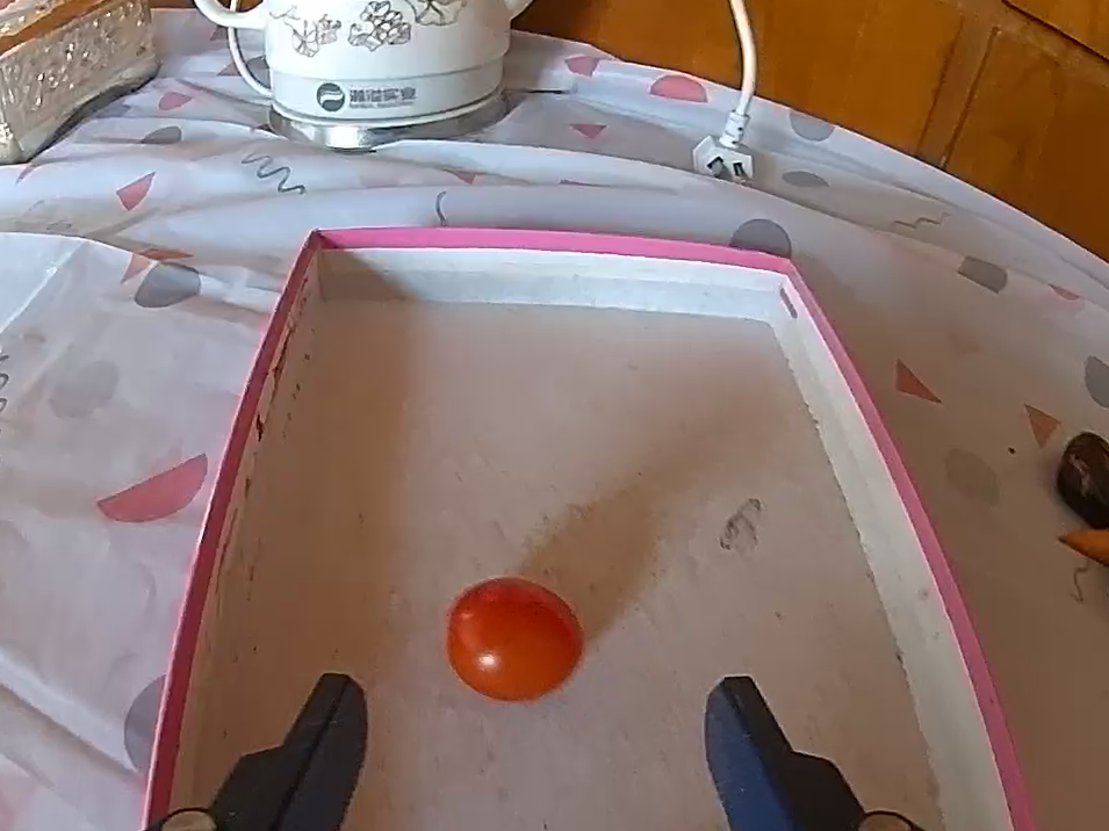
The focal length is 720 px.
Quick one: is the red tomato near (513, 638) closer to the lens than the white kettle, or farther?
Closer.

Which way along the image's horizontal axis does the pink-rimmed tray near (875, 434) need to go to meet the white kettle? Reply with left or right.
Left.

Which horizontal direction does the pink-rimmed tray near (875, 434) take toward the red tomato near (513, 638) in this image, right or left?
Left.

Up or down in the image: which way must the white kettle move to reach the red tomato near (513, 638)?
Down.

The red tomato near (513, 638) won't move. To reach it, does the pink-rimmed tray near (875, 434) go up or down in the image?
Down.

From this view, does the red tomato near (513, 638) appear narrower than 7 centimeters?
Yes.

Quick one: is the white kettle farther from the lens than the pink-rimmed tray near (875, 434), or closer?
Farther.

